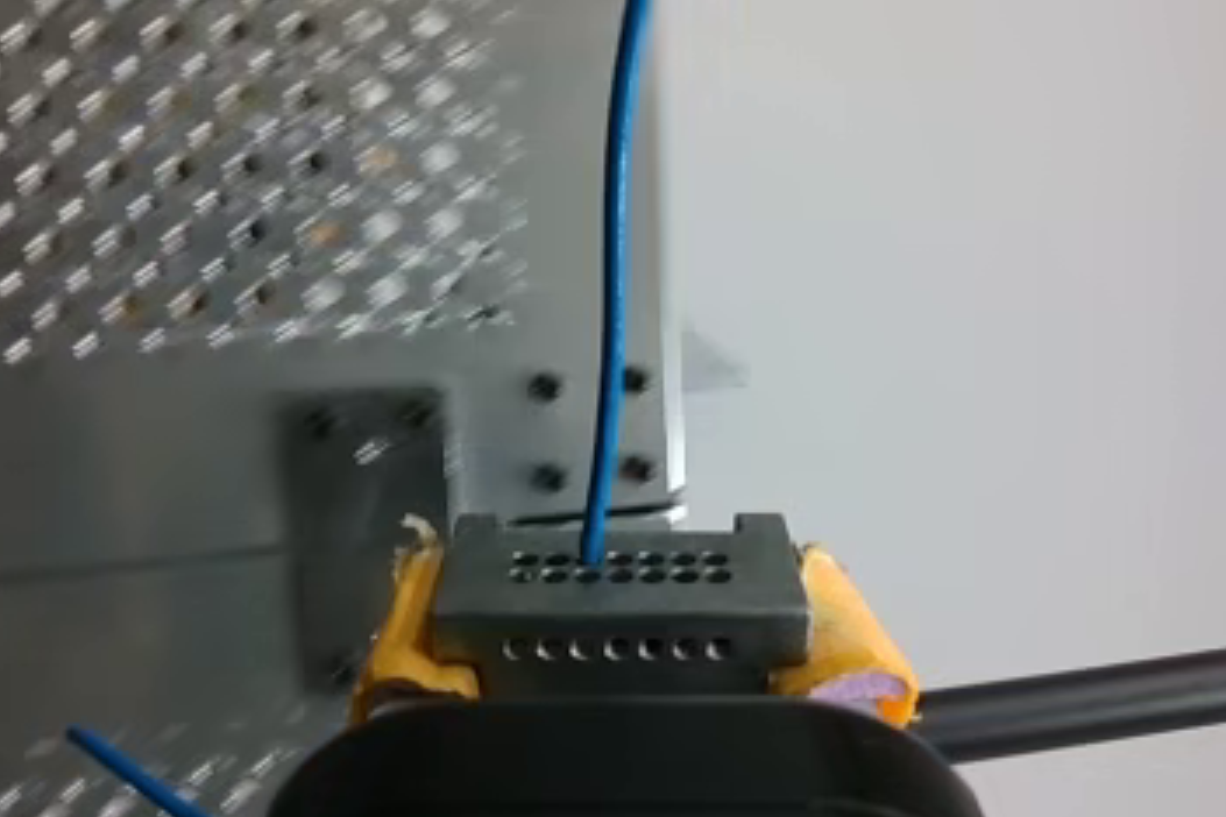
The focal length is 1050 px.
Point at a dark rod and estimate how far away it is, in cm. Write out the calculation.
Position in the image: (1000, 720)
Edges: (1121, 664), (1132, 736)
Span in pixels = √((1132 − 1121)² + (736 − 664)²) = 73 px
Physical span ≈ 3.0 cm
Distance from the camera = focal length × physical span / span in pixels = 1050 × 3.0 / 73 = 43.2 cm
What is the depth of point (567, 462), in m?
0.35
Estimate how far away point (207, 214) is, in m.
0.33
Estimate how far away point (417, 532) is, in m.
0.34
